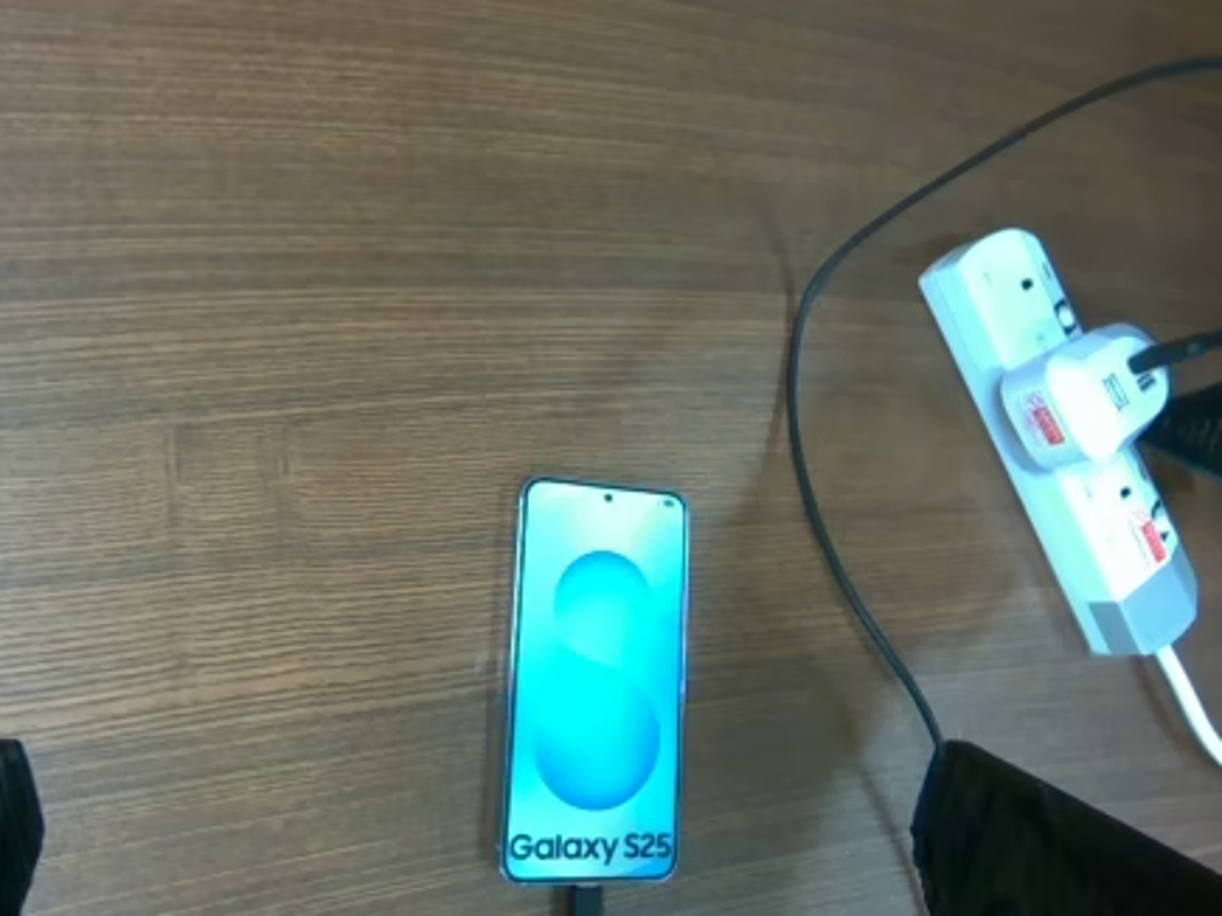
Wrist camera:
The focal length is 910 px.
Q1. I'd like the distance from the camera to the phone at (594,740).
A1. It's 33.7 cm away.

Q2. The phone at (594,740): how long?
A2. That's around 14.4 cm.

